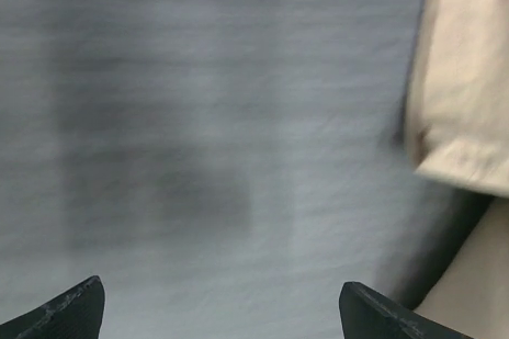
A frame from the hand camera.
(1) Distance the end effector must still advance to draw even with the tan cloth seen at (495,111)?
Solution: Something like 83 mm.
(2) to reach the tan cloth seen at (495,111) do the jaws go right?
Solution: Yes
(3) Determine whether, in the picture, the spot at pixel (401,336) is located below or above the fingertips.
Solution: The spot at pixel (401,336) appears below the fingertips in the picture.
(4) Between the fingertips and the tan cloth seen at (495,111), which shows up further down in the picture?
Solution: In the picture, the fingertips appear further down.
